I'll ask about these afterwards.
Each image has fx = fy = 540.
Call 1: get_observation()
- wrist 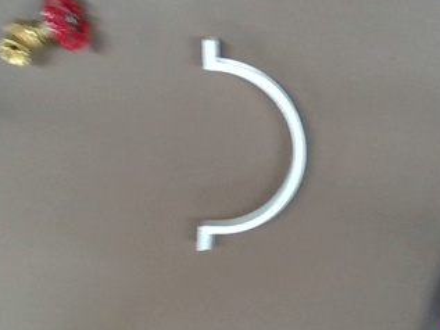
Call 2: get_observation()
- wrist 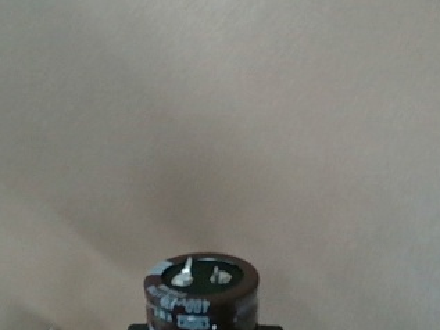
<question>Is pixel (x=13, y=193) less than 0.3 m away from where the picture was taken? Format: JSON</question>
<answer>{"answer": true}</answer>
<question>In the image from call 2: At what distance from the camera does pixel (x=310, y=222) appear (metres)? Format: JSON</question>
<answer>{"answer_m": 0.20}</answer>
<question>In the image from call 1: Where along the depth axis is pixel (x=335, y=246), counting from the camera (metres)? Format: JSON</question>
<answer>{"answer_m": 0.53}</answer>
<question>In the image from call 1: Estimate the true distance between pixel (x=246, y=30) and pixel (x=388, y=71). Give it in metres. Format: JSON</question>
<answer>{"answer_m": 0.13}</answer>
